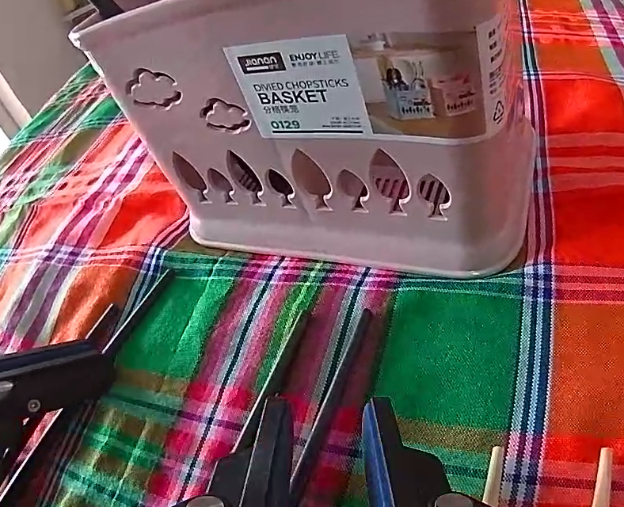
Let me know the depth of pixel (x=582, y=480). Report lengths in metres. 0.104 m.
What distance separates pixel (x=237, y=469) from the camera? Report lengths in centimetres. 8.9 cm.
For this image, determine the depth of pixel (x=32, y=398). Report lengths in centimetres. 14.5 cm.
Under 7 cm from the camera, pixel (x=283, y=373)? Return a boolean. False
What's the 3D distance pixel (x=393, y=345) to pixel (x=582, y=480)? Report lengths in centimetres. 7.2 cm.
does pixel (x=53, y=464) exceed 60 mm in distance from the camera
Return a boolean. True
